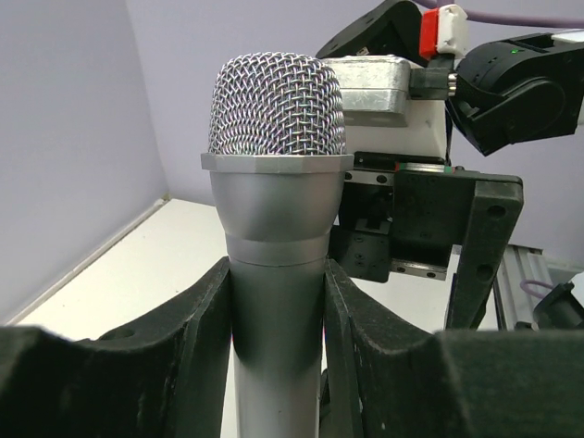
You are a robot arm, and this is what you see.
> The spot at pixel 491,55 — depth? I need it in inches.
The spot at pixel 491,55 is at a depth of 9.7in.
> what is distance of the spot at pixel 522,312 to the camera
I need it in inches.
Judging by eye, the spot at pixel 522,312 is 22.4in from the camera.
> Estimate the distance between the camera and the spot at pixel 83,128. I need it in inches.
The spot at pixel 83,128 appears at a camera distance of 25.4in.
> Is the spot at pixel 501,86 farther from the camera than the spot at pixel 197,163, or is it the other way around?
Of the two, the spot at pixel 501,86 and the spot at pixel 197,163, the farther is the spot at pixel 197,163.
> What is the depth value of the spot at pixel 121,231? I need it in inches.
In this image, the depth of the spot at pixel 121,231 is roughly 30.0in.
